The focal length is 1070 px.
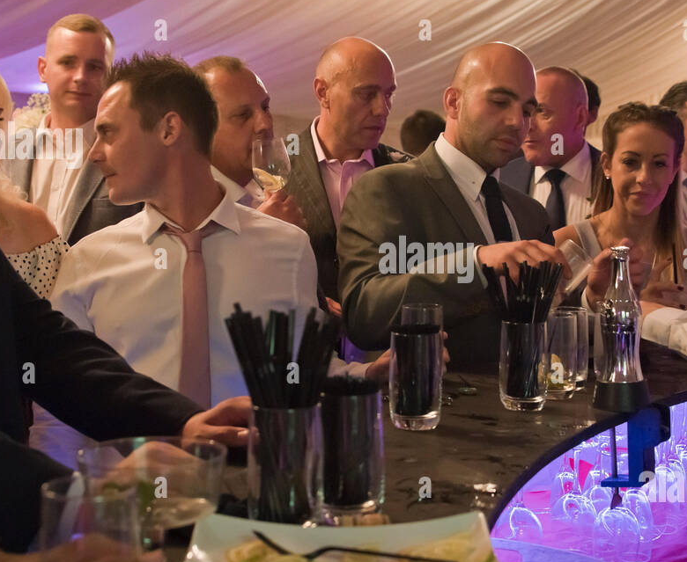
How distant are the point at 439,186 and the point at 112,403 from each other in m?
1.59

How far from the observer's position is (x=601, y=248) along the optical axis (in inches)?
161

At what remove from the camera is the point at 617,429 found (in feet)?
9.77

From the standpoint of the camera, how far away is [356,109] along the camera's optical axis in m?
4.52

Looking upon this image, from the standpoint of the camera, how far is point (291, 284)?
3.03m

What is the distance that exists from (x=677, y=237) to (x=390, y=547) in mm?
2962

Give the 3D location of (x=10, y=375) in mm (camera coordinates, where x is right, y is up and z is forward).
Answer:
(-653, -186, 2169)

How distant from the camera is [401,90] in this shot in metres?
14.5

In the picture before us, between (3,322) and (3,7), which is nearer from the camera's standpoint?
(3,322)

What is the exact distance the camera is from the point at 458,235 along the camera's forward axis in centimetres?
340

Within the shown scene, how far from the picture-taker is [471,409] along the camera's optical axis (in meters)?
2.55

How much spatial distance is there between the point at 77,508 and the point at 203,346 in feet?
5.20

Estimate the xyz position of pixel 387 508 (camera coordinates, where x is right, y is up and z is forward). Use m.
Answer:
(0.08, -0.38, 1.81)

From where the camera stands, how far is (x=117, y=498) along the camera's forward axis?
1.28 meters

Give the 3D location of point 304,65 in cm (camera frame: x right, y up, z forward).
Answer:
(-45, 252, 1269)

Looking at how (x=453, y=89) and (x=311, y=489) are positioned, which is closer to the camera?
(x=311, y=489)

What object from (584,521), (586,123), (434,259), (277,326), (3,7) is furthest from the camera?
(3,7)

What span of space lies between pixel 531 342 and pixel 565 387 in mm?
332

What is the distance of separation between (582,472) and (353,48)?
238 centimetres

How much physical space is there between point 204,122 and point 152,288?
0.50m

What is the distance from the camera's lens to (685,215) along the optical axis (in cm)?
430

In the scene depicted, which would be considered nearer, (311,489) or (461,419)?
(311,489)

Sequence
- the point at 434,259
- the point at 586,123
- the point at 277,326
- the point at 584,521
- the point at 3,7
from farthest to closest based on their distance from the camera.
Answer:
the point at 3,7, the point at 586,123, the point at 434,259, the point at 584,521, the point at 277,326
